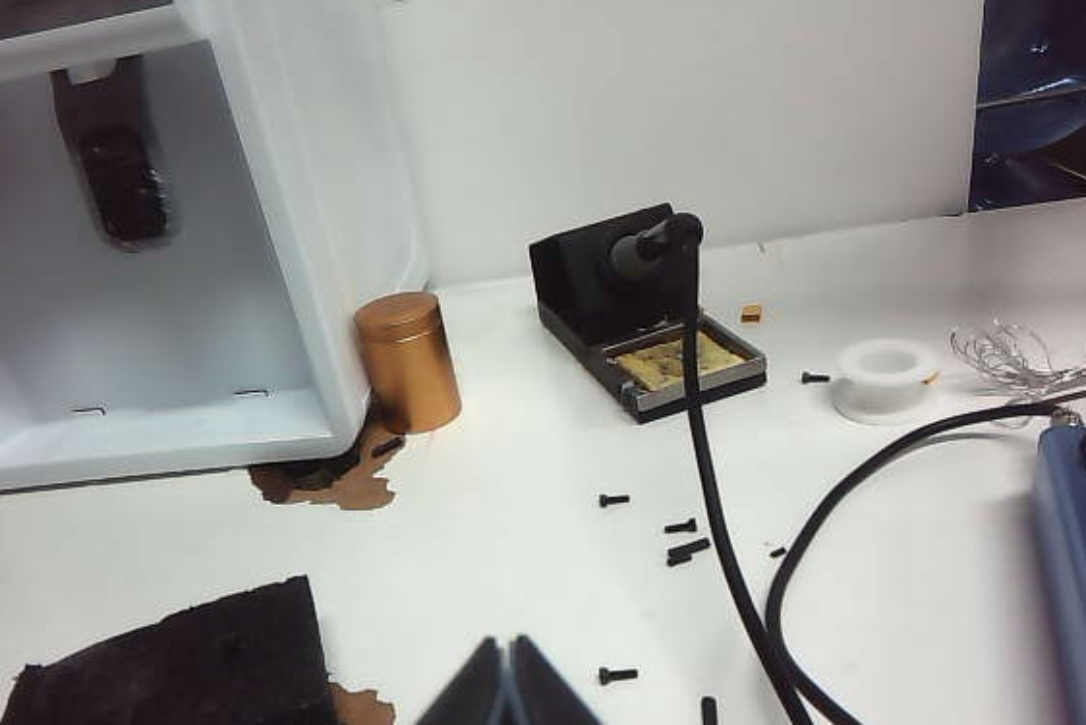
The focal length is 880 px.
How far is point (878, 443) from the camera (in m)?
0.39
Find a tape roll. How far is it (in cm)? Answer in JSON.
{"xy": [880, 387], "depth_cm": 40.2}
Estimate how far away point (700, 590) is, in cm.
32.8
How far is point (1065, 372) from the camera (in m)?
0.40
